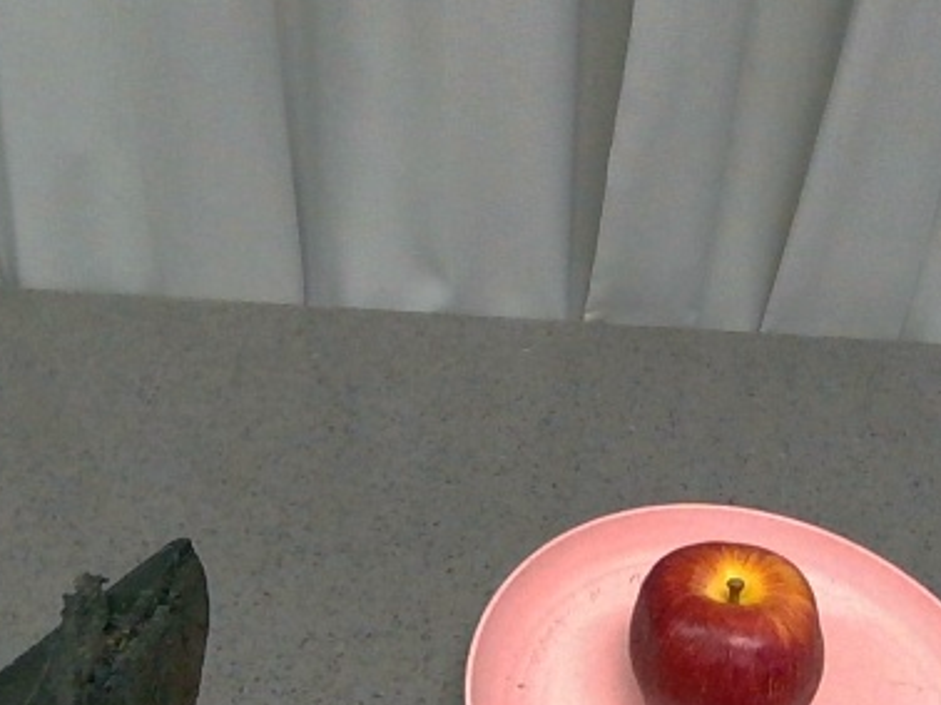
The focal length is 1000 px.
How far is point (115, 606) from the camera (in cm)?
8.5
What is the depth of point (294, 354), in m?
0.654
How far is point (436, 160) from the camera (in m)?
0.651
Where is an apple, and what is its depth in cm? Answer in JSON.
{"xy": [728, 638], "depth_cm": 36.6}
